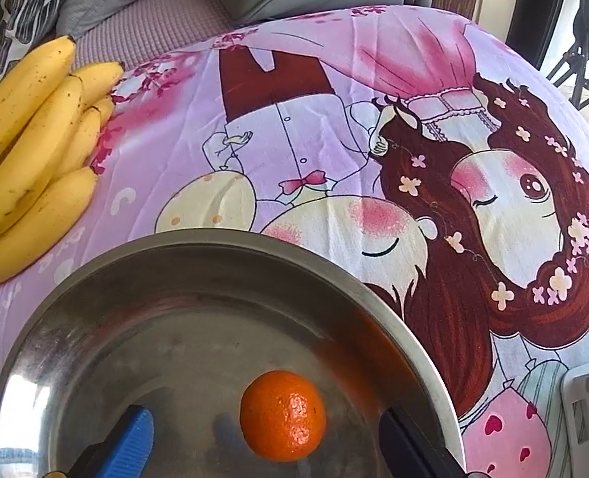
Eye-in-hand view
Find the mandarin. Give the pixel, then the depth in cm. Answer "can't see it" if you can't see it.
(x=282, y=414), 11.5 cm
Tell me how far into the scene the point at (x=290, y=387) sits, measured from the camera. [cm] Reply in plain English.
That's 12.1 cm.
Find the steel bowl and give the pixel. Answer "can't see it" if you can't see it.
(x=199, y=249)
